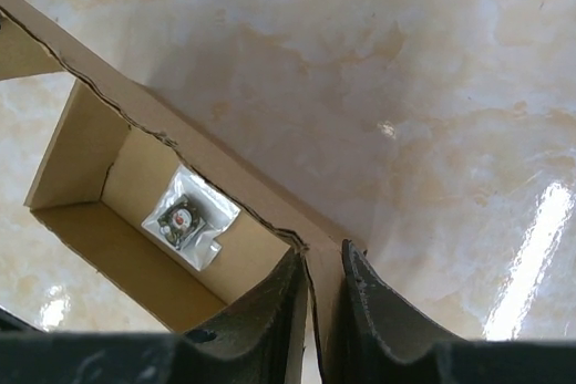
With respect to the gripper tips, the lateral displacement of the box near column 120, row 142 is 13.7 cm left.
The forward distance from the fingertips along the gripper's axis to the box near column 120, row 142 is 12.7 cm.
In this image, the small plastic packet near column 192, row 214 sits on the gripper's left.
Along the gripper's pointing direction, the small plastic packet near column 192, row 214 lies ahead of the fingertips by 8.6 cm.
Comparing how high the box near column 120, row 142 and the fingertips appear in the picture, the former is higher.
